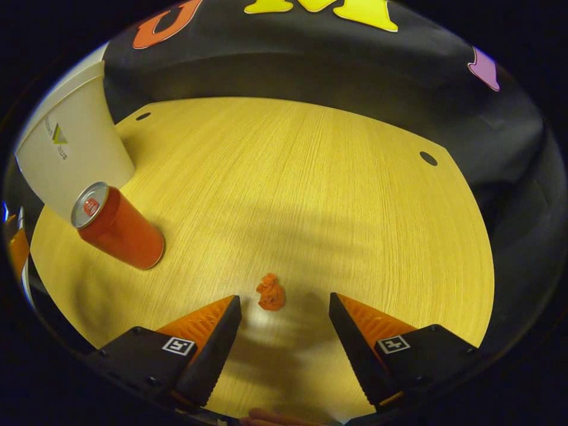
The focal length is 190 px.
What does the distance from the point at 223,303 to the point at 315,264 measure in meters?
0.111

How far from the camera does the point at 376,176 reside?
0.292 meters

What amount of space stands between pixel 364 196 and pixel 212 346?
27.2cm

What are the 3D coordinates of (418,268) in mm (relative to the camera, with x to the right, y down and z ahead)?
(185, 86, 200)

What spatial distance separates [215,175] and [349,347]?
278 mm

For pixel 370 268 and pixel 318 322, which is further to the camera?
pixel 370 268

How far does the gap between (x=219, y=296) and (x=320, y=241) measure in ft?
0.438

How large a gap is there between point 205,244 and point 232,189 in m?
0.092

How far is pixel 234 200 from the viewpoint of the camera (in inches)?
9.41

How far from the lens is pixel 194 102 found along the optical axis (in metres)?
0.438

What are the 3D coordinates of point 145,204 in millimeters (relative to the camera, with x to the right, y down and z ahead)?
(-205, -16, 224)

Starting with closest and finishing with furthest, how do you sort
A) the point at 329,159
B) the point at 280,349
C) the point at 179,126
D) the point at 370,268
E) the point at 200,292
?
the point at 280,349 < the point at 200,292 < the point at 370,268 < the point at 329,159 < the point at 179,126

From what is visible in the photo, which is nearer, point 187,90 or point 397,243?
point 397,243

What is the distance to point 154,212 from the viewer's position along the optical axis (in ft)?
0.717

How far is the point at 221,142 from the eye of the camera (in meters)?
0.310

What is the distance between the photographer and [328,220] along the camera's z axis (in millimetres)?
234

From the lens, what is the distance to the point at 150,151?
29.2cm

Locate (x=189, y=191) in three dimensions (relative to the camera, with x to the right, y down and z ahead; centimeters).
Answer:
(-13.3, -3.5, 24.2)

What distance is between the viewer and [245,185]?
25.5 centimetres

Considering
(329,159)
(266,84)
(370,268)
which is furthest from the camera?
(266,84)

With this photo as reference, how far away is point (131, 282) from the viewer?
16.0cm

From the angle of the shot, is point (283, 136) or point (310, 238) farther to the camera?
point (283, 136)

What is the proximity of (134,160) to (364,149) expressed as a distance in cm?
46.6
